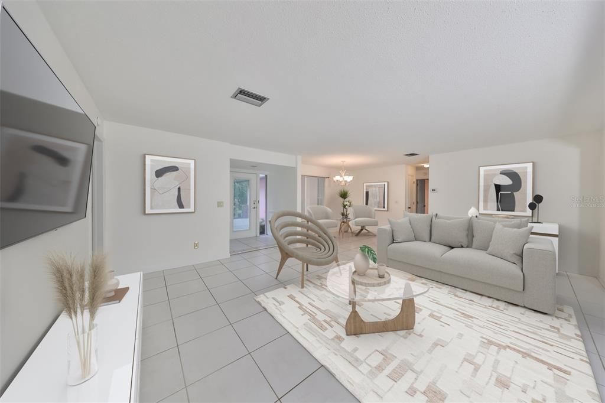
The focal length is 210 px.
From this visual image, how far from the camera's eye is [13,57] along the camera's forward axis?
0.75 m

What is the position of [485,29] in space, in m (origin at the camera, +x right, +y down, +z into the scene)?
(1.14, -1.07, 1.27)

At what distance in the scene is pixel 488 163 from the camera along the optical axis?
421 centimetres

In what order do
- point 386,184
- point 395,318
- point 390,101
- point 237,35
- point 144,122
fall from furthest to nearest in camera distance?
1. point 386,184
2. point 144,122
3. point 390,101
4. point 395,318
5. point 237,35

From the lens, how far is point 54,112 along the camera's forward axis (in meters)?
1.04

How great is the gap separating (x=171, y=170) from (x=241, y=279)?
83.5 inches

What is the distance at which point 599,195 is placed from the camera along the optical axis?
3.18m

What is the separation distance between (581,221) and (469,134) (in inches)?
90.3

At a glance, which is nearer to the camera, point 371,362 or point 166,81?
point 371,362

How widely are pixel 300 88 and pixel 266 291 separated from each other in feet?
7.87

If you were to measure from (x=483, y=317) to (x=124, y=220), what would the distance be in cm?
468

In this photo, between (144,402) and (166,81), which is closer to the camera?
(144,402)

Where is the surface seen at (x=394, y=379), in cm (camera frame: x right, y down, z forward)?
(62, 119, 137)

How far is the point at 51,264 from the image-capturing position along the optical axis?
84 cm

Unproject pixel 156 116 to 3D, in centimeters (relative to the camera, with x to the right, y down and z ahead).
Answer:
(-195, -113, 273)

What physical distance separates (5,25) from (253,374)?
2085 millimetres

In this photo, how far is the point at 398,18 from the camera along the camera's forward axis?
1.21 metres

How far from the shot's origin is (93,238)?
2.46 m

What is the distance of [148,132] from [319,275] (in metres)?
3.49

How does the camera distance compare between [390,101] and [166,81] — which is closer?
[166,81]

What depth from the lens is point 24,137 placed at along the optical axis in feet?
2.61

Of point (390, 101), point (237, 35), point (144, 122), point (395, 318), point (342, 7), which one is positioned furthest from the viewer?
point (144, 122)

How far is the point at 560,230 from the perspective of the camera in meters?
3.52
